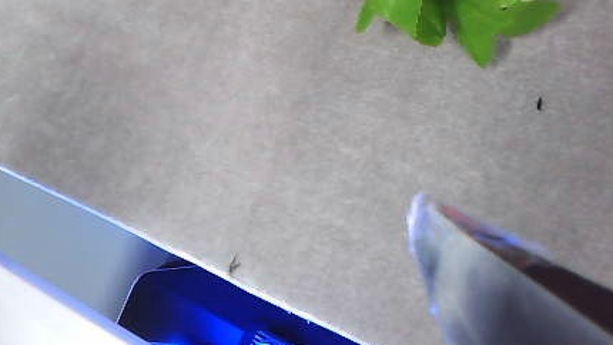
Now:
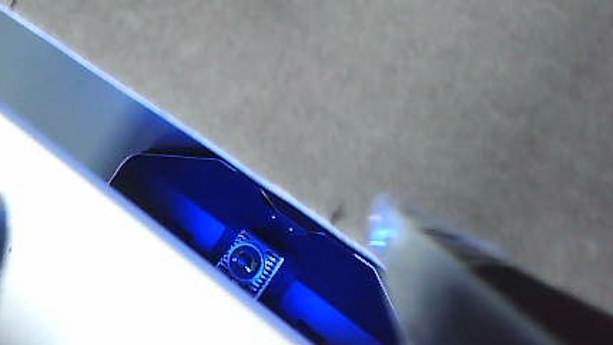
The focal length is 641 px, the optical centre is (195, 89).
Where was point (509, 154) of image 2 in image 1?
[360, 180]
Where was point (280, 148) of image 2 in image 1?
[177, 215]
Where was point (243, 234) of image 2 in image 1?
[259, 335]
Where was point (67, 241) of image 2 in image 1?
[11, 338]
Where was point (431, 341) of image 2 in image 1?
on the gripper
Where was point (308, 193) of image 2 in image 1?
[205, 249]
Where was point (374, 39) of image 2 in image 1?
[239, 104]
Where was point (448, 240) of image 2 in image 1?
on the gripper
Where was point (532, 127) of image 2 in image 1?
[374, 153]
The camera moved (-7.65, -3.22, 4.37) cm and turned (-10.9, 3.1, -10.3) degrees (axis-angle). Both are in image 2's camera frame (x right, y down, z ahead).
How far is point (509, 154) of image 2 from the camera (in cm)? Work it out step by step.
In image 1: (360, 180)
Lens distortion: small
With the camera's turn undone = (360, 180) rotated by (10.9, -3.1, 10.3) degrees = (314, 82)
Disparity in x = 314 − 509 = -195 px
Pixels from centre = 314 − 195 = 119 px
Depth = (focal length × move right − pixels from centre × move ahead) / disparity = (641 × (-7.65) − 119 × 4.37) / (-195) = (-4903.65 − 520.03) / (-195) = -5423.68 / (-195) = 27.8 cm
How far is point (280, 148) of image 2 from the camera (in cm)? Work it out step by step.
In image 1: (177, 215)
Lens distortion: small
With the camera's turn undone = (177, 215) rotated by (10.9, -3.1, 10.3) degrees = (132, 84)
Disparity in x = 132 − 280 = -148 px
Pixels from centre = 132 − 195 = -63 px
Depth = (focal length × move right − pixels from centre × move ahead) / disparity = (641 × (-7.65) − (-63) × 4.37) / (-148) = (-4903.65 − (-275.31)) / (-148) = -4628.34 / (-148) = 31.3 cm
